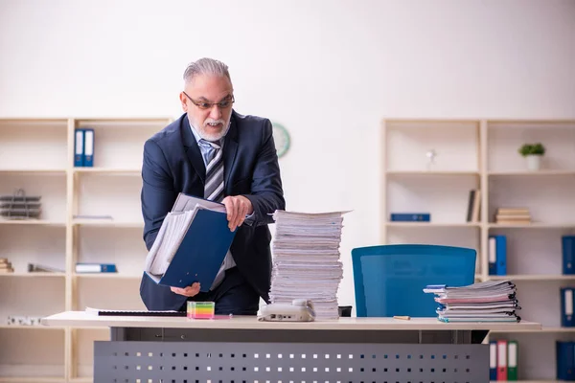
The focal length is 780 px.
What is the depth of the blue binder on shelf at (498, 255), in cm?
577.0
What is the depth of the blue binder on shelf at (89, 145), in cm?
583.6
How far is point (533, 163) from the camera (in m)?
5.877
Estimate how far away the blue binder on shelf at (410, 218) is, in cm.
579.3
